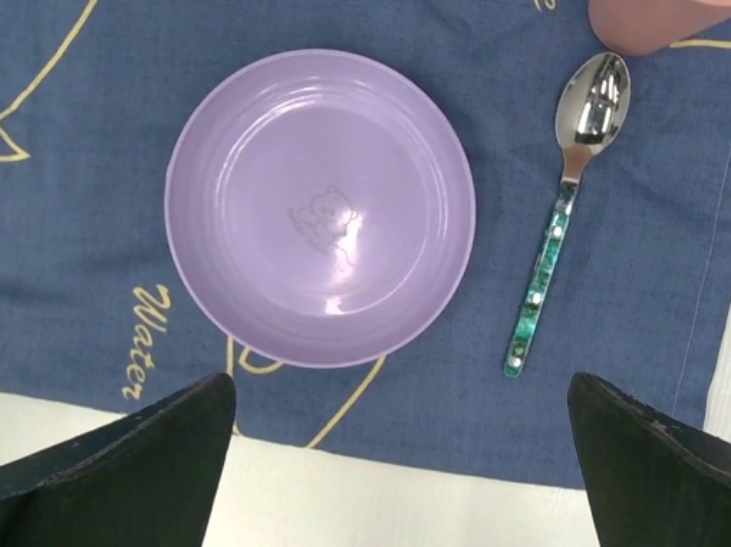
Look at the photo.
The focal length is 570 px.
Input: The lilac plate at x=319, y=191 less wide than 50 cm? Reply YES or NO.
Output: YES
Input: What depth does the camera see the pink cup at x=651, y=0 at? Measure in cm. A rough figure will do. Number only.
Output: 26
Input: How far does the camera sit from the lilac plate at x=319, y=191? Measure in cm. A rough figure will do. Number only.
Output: 38
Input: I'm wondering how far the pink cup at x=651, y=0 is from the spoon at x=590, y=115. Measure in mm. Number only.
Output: 83
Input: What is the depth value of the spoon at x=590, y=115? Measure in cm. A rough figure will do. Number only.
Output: 34
